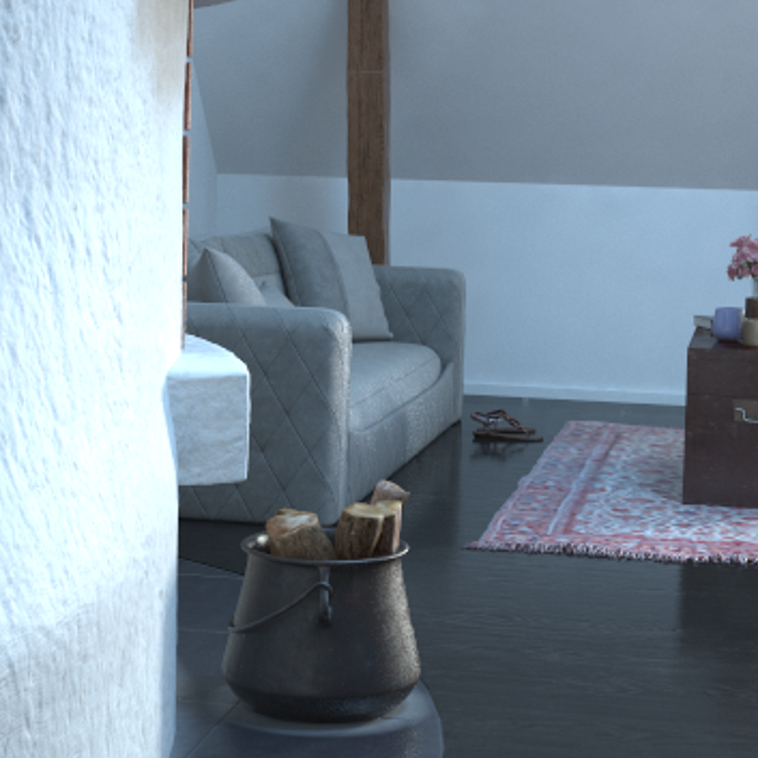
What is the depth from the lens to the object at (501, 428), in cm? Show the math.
Opposite edges: (473, 434), (542, 436)
Real span across the line of sight ≈ 26.1 cm
Span in pixels = √((542 - 473)² + (436 - 434)²) = 69 px
Focal length ≈ 1900 px
Distance = focal length · real span / span in pixels = 1900 · 26.1 / 69 = 718.7 cm
